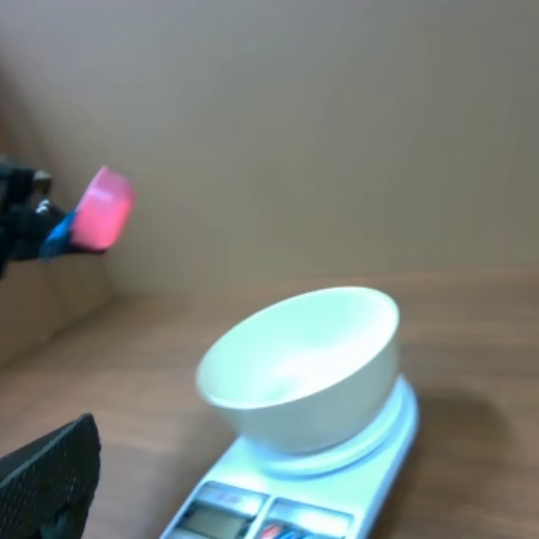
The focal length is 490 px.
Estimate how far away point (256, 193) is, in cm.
77.6
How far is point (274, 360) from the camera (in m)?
0.461
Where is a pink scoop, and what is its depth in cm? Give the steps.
Pixel: (104, 210)
Edge pixels: (83, 247), (122, 176)
Size in pixels = √((122 − 83)² + (247 − 176)²) = 81 px
True size ≈ 7.2 cm
Depth = focal length × true size ÷ size in pixels = 490 × 7.2 ÷ 81 = 43.6 cm
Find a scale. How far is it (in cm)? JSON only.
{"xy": [270, 494], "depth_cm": 35.6}
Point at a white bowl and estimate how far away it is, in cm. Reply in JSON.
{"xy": [297, 376], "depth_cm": 45.5}
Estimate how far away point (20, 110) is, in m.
0.954
